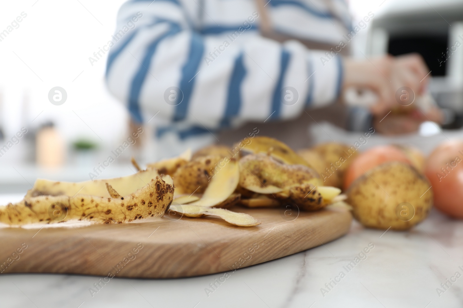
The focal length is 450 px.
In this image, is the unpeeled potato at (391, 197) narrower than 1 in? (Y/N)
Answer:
N
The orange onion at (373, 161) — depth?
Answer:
16.1 in
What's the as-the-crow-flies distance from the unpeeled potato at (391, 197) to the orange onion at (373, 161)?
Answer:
2.9 in
